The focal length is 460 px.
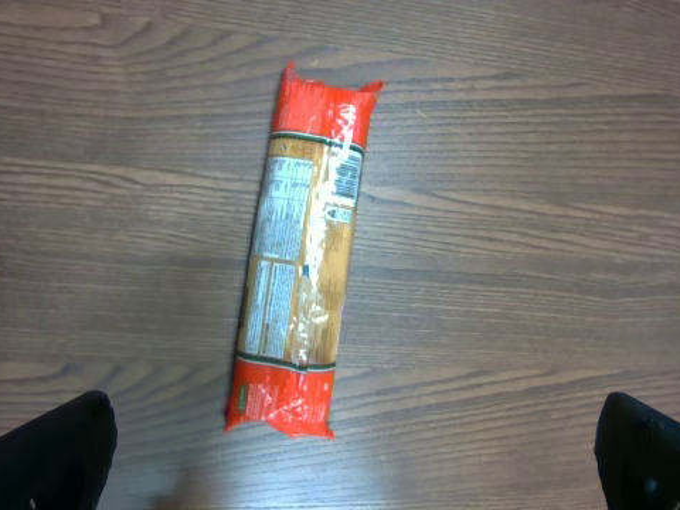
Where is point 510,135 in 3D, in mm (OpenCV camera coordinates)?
(161, -113, 431)

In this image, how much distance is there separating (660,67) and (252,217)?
1.427ft

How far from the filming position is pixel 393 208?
413 mm

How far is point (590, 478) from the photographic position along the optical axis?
1.469 ft

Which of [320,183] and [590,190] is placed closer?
[320,183]

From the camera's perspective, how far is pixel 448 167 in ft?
1.38

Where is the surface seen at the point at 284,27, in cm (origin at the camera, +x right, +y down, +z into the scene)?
(-4.8, -19.6, 39.6)

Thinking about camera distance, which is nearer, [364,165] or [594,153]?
[364,165]

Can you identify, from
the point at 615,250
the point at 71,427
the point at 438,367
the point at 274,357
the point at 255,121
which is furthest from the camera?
the point at 615,250

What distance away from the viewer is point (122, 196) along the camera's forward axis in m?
0.38

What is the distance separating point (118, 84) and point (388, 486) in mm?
418

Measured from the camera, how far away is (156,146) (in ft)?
1.25

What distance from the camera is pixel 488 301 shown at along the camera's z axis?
429mm

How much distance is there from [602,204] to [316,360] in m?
0.32

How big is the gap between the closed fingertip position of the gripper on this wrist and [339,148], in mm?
295

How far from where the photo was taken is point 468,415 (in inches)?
16.82

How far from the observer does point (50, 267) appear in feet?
1.21

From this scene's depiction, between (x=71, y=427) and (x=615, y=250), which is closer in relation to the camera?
(x=71, y=427)

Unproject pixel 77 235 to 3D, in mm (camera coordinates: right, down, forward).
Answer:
(-211, -15, 372)

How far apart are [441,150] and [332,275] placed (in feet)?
0.52

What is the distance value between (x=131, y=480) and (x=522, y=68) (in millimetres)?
505

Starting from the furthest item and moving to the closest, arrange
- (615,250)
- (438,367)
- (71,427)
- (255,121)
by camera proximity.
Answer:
1. (615,250)
2. (438,367)
3. (255,121)
4. (71,427)

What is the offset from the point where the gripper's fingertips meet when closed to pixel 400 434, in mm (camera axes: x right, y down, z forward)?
(54, 129, 322)

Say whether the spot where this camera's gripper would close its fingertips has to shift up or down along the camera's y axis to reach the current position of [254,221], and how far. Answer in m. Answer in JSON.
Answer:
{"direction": "up", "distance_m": 0.062}

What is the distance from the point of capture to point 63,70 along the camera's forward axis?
1.210 ft

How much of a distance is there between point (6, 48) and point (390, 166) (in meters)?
0.32

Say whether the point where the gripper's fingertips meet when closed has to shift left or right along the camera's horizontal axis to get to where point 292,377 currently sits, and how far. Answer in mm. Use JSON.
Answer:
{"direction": "left", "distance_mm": 38}
